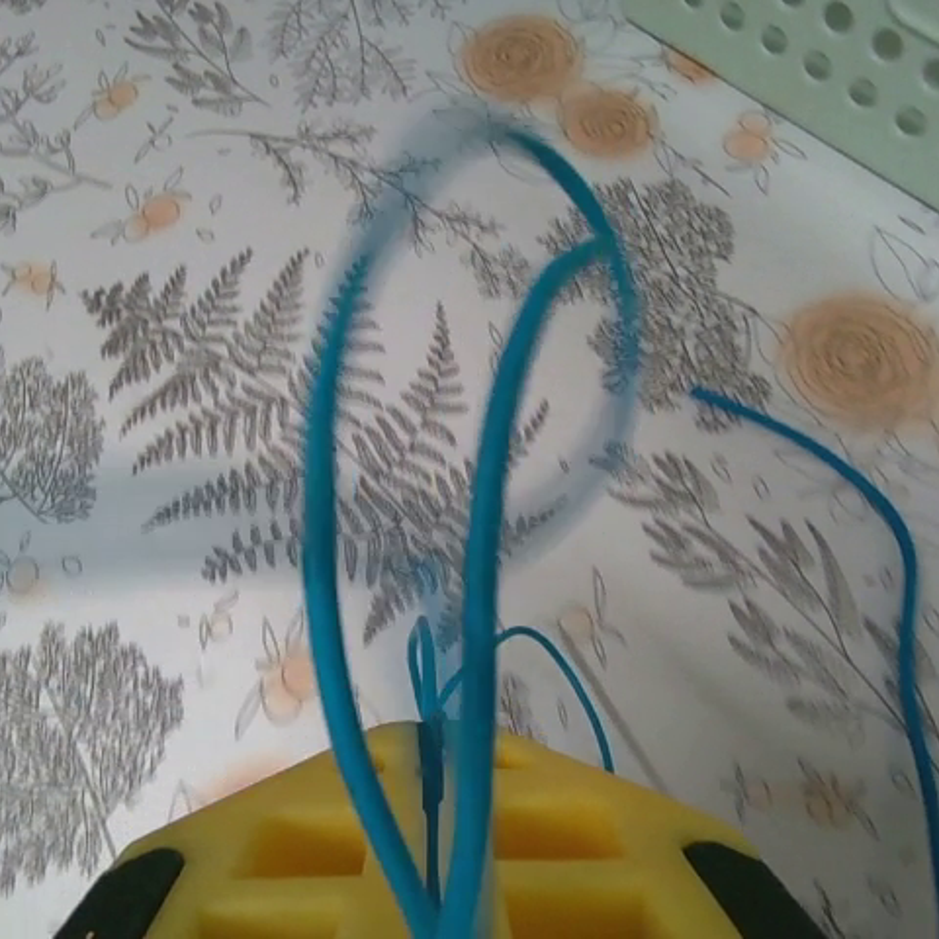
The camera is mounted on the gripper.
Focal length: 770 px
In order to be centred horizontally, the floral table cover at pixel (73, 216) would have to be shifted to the right.
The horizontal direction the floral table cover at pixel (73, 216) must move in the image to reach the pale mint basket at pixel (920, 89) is right.
